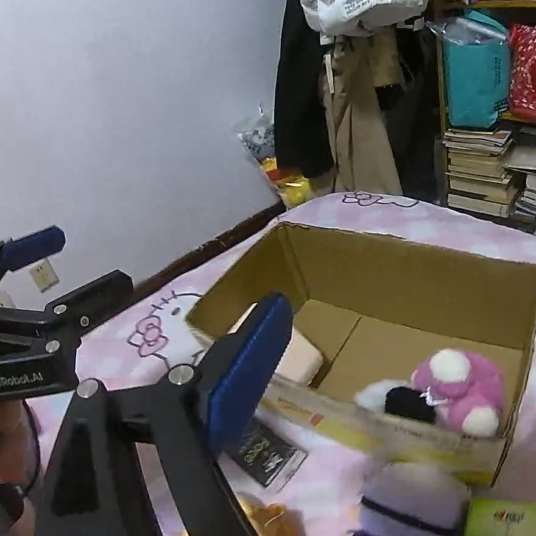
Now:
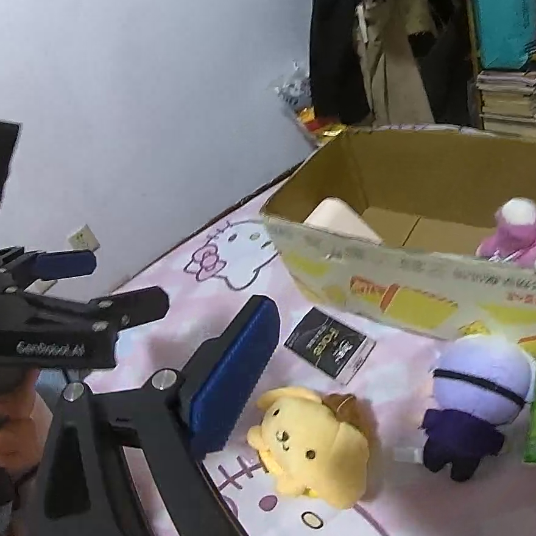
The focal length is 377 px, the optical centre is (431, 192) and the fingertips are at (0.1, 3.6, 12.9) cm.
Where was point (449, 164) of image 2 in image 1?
[393, 267]
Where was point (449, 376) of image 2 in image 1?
[375, 508]
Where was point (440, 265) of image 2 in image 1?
[360, 415]
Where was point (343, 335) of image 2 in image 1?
[274, 447]
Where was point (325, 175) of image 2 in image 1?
[262, 269]
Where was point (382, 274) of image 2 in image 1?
[307, 404]
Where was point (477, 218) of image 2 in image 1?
[421, 323]
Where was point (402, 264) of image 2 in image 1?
[324, 404]
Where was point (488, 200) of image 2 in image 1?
[434, 305]
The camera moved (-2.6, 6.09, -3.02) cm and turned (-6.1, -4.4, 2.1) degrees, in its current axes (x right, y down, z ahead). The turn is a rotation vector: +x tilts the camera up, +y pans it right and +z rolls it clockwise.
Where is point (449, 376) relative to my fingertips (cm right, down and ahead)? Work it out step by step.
Same point in image 1: (375, 508)
Lens distortion: too large to triangulate
Depth by eye: about 22.7 cm
Right of the camera: about 1.2 cm
Down from the camera: about 12.2 cm
From the fingertips = (right, down, depth) - fingertips = (1.2, 12.2, 22.7) - (0.1, 3.6, 12.9) = (1.1, 8.6, 9.8) cm
Between the fingers? no
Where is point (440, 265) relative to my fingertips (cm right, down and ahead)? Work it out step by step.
Same point in image 1: (360, 415)
Lens distortion: too large to triangulate
Depth by eye: about 22.7 cm
Right of the camera = (x - centre x) * depth / focal length = (440 - 431) * 22.7 / 377 = 0.5 cm
Down from the camera = (y - centre y) * depth / focal length = (265 - 192) * 22.7 / 377 = 4.4 cm
From the fingertips = (right, down, depth) - fingertips = (0.5, 4.4, 22.7) - (0.1, 3.6, 12.9) = (0.4, 0.8, 9.8) cm
Between the fingers? no
